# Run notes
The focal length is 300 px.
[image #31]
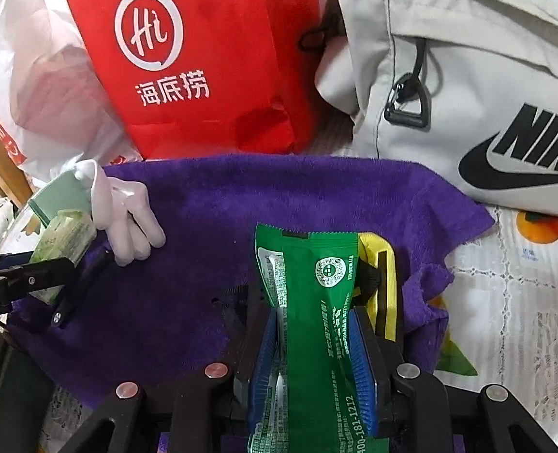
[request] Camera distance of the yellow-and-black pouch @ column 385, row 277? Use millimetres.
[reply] about 141 millimeters
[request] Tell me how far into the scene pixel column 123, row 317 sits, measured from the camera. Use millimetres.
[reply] about 202 millimeters
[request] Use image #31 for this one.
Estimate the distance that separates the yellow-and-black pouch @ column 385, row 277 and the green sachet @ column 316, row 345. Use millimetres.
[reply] about 52 millimeters
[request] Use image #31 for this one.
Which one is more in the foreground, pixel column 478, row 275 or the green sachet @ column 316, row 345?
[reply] the green sachet @ column 316, row 345
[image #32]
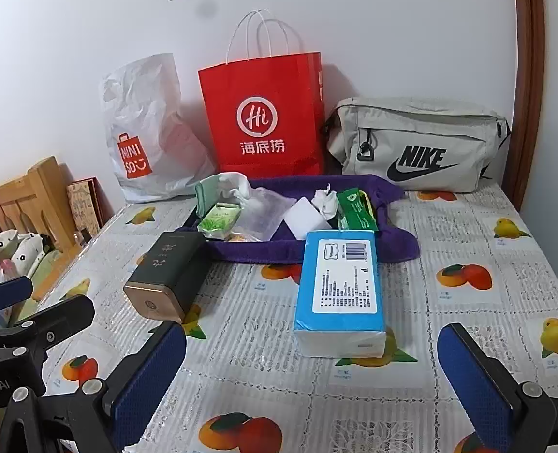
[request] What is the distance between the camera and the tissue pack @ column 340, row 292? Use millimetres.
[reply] about 298 millimeters
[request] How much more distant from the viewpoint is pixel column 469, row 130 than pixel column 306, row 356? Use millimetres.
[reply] about 180 millimeters
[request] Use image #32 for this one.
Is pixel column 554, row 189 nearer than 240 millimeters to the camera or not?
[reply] nope
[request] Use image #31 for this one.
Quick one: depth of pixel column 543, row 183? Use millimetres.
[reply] about 152 millimeters
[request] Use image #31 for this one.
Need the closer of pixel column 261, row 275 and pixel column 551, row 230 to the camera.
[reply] pixel column 261, row 275
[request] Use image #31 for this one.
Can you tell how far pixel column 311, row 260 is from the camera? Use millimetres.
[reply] about 145 millimeters
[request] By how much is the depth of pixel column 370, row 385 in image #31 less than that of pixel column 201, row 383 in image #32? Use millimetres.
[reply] 223 millimeters
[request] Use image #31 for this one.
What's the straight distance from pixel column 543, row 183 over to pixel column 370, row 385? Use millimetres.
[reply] about 203 millimeters
